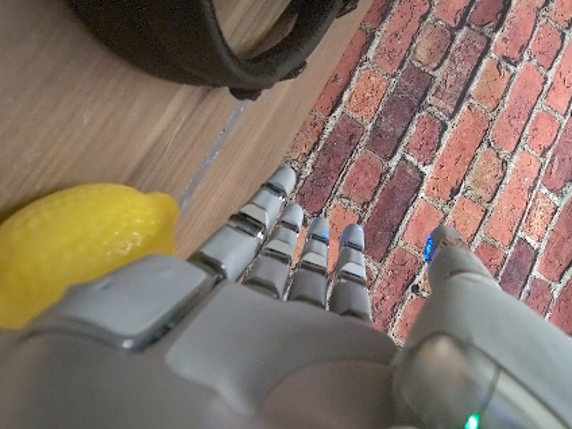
Operator: In terms of distance from the camera, does pixel (286, 421) exceed pixel (150, 212)? (Y/N)
Robot: N
Operator: Camera distance of pixel (383, 139)? A rough figure will do.
Robot: Roughly 22 inches.
Operator: In this picture, how far from the camera is pixel (464, 46)? A rough figure will do.
Robot: Estimated at 22 inches.
Operator: What's the distance from my viewpoint to pixel (571, 234)? A rough figure will do.
Robot: The depth is 20 inches.
Operator: Depth to pixel (224, 317), please. A rough figure will do.
Robot: 3 inches from the camera.
